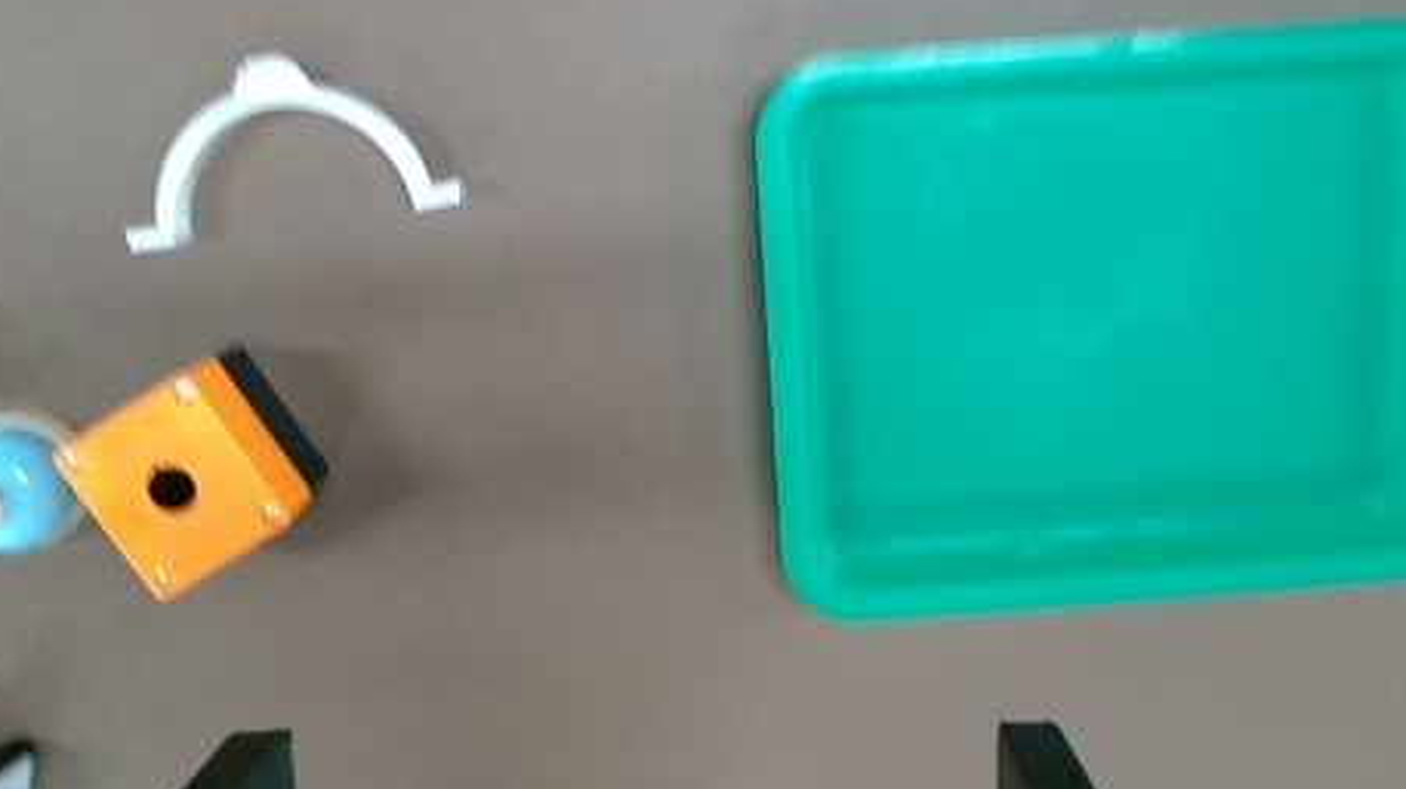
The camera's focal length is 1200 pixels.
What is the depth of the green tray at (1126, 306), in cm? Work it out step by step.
Physical size ≈ 26.4 cm
Opposite edges: (1123, 36), (1156, 596)
Apparent size = √((1156 − 1123)² + (596 − 36)²) = 561 px
Distance = focal length × physical size ÷ apparent size = 1200 × 26.4 ÷ 561 = 56.5 cm
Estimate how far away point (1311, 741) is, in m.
0.62
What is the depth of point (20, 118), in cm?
53.8
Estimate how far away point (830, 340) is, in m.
0.57
